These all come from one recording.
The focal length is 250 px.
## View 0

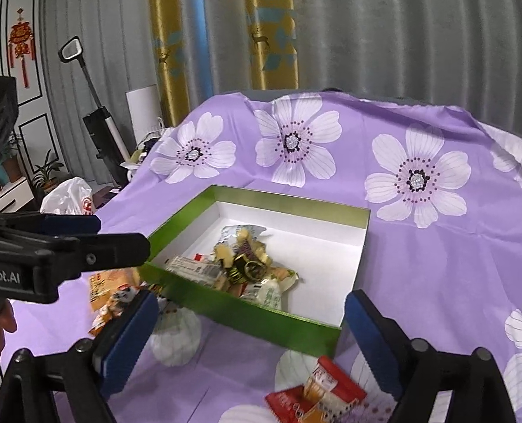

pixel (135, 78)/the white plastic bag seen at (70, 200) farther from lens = pixel (135, 78)
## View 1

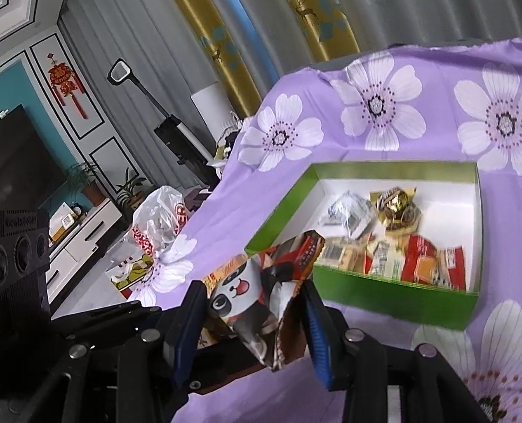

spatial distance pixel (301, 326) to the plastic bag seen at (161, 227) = 85.2 cm
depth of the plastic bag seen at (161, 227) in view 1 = 86.3 cm
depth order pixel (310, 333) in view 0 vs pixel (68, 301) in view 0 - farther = pixel (68, 301) in view 0
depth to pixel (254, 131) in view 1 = 71.0 cm
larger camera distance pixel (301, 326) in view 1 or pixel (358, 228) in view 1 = pixel (358, 228) in view 1
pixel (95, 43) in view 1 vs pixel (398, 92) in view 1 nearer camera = pixel (398, 92) in view 1
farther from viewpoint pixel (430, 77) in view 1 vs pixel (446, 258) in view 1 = pixel (430, 77) in view 1
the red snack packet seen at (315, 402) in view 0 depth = 17.2 cm
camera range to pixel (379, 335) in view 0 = 7.9 cm
